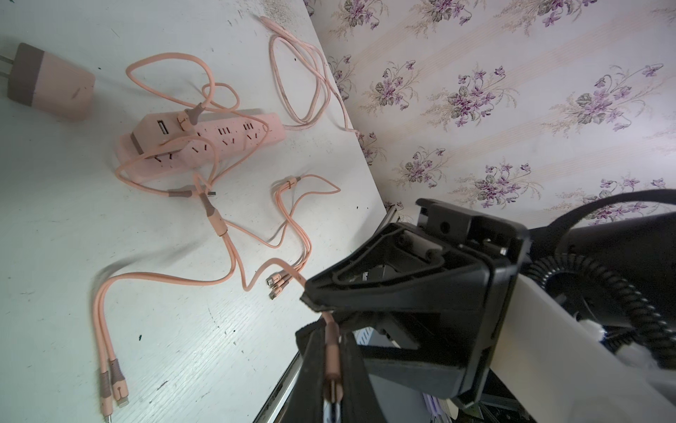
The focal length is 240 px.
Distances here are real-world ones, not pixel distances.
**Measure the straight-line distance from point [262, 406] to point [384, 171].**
0.643 meters

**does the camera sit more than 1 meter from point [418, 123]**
no

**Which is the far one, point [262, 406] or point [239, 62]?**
point [239, 62]

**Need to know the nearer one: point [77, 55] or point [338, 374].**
point [338, 374]

